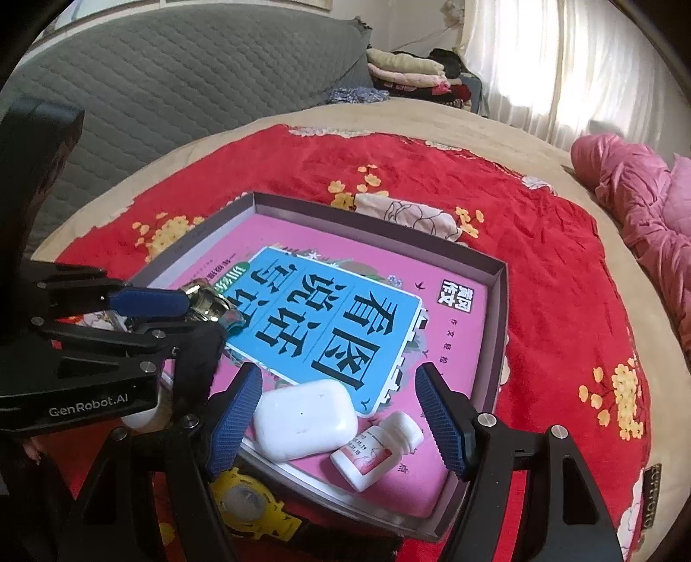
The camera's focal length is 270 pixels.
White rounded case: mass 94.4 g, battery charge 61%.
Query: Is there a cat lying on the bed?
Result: No, there isn't.
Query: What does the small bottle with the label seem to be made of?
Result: It seems to be made of white plastic.
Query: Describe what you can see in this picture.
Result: Black gripper fingers with blue pads are in front of a shallow grey-edged box on a red floral cloth on a bed, with a pink and blue book cover with Chinese writing, a white rounded case and a small white bottle inside it.
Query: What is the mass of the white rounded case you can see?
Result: The white rounded case has a mass of 94.4 g.
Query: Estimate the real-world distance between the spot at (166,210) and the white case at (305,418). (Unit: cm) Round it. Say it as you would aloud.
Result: thirty-seven centimetres
